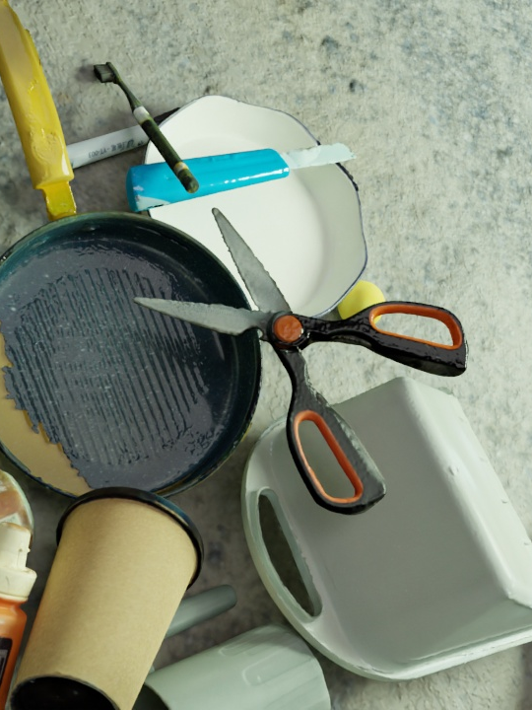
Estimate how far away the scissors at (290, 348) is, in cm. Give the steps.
Edge pixels: (140, 297), (379, 502)
Physical size across the line of sight ≈ 20.9 cm
Size in pixels = sqrt((379 - 140)^2 + (502 - 297)^2) = 315 px
Focal length ≈ 900 px
Distance = focal length * physical size / size in pixels = 900 * 20.9 / 315 = 59.7 cm
